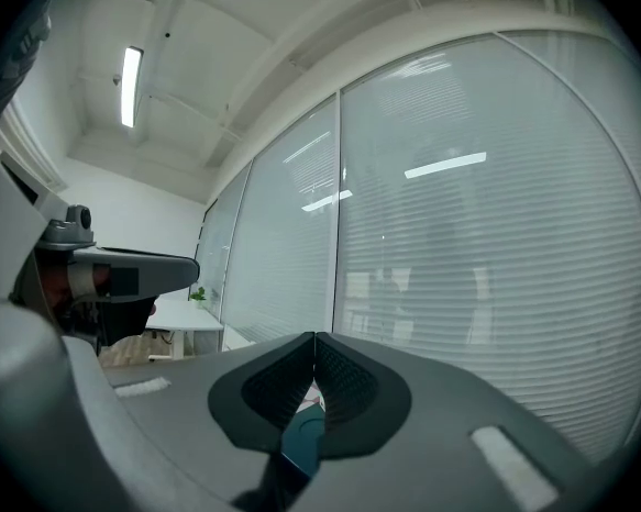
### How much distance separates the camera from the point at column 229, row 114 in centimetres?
167.1cm.

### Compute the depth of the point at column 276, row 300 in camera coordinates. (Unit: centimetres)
72.9cm.

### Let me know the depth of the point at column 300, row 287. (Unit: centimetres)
64.8cm.

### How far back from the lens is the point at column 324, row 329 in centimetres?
52.5cm.

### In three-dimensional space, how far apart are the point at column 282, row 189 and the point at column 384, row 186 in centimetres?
61.1cm.

